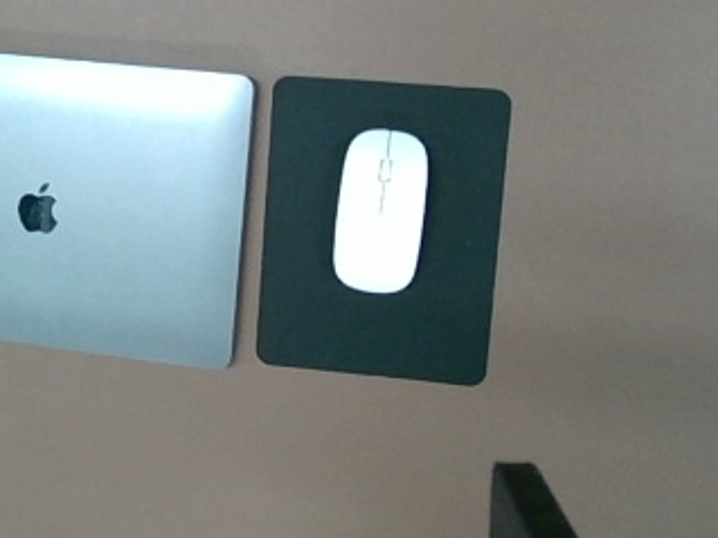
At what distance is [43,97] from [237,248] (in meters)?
0.176

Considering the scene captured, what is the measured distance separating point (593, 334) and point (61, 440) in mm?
395

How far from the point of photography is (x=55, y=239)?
619mm

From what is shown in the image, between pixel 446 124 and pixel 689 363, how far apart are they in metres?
0.234

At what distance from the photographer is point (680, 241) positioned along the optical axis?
2.000 feet

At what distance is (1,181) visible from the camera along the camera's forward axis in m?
0.613

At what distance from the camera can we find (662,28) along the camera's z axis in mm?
581

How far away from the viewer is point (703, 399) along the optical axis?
2.069ft

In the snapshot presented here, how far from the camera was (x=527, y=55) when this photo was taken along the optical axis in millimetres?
588

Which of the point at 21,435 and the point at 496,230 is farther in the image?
the point at 21,435

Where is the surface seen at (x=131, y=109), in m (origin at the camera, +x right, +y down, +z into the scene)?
(-0.160, -0.113, 0.597)

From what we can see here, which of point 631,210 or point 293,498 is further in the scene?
point 293,498

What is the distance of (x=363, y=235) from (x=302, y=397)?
5.05 inches

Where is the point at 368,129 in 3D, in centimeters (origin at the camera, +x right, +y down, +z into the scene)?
(0.6, -9.7, 60.1)

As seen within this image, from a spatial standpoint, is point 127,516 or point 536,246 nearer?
point 536,246

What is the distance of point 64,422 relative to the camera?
65.4 cm

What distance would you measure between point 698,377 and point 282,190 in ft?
1.031

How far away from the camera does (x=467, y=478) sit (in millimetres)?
649

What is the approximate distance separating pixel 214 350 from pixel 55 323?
0.121 meters

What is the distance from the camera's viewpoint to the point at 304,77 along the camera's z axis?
1.956 feet

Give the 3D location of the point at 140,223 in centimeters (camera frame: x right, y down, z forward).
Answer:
(-15.6, -3.2, 61.3)
